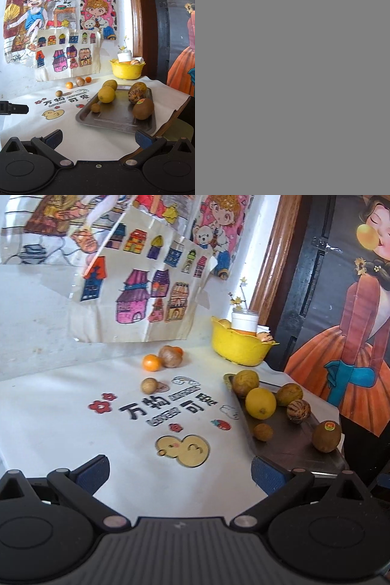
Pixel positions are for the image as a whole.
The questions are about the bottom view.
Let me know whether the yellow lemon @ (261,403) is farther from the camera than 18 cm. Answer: yes
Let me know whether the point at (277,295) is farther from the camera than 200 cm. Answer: no
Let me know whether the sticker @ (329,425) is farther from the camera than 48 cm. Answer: no
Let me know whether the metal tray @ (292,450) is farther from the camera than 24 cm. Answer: yes
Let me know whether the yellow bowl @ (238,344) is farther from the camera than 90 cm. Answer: no
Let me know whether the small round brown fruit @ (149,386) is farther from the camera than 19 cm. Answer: yes
